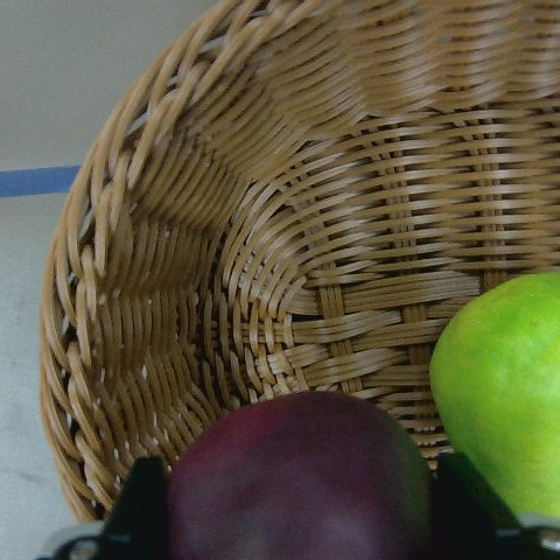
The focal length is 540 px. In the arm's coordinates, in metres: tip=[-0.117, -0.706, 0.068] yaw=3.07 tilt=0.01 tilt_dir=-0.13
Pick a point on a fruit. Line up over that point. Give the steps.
Fruit: at (529, 370)
Where the gripper would land: (299, 479)
Offset right in the image ≈ 0.064 m
Offset up in the image ≈ 0.035 m
Image right, in the arm's axes = (cos(yaw), sin(yaw)) = (cos(3.07), sin(3.07)) = (-0.997, 0.072)
Image up, in the arm's axes = (-sin(yaw), cos(yaw)) = (-0.072, -0.997)
Move = offset right × image right + offset up × image up = 0.064 × (-0.997, 0.072) + 0.035 × (-0.072, -0.997) = (-0.066, -0.030) m
New position = tip + move = (-0.117, -0.706) + (-0.066, -0.030) = (-0.183, -0.736) m
Distance to move = √((-0.066)² + (-0.030)²) = 0.072 m
Already lined up (within 0.02 m)? 0.072 ≥ 0.02, so no
